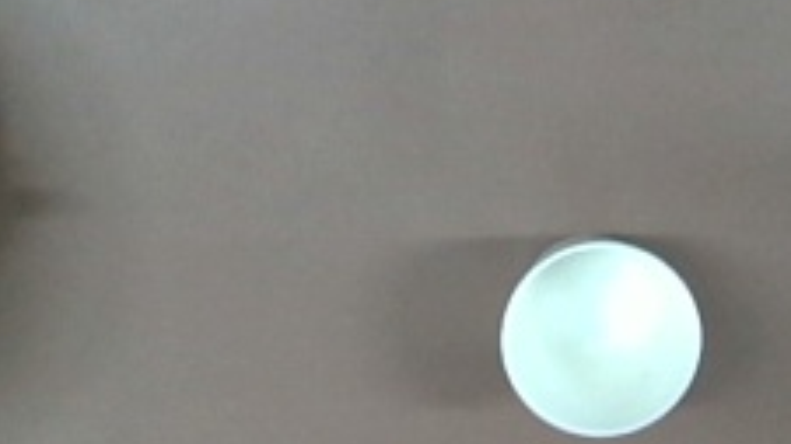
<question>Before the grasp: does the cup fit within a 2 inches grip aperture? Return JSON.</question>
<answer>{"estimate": false}</answer>
